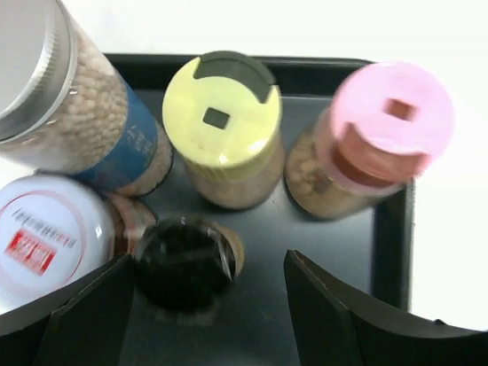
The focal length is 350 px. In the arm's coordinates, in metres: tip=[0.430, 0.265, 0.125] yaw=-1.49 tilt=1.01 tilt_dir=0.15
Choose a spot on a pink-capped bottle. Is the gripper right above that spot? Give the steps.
Pink-capped bottle: at (385, 126)
Where the gripper would land: (209, 261)
Gap right in the picture ≈ 0.070 m
Gap up in the picture ≈ 0.049 m
Picture right, in the arm's axes = (cos(yaw), sin(yaw)) = (cos(-1.49), sin(-1.49)) = (0.081, -0.997)
Picture up, in the arm's axes = (-sin(yaw), cos(yaw)) = (0.997, 0.081)
Move = gap right × picture right + gap up × picture up = 0.070 × (0.081, -0.997) + 0.049 × (0.997, 0.081) = (0.055, -0.066) m
Target = tip + move = (0.430, 0.265) + (0.055, -0.066) = (0.485, 0.199) m
Distance to move = √(0.055² + (-0.066)²) = 0.086 m
Lined up (within 0.02 m)? 0.086 ≥ 0.02, so no
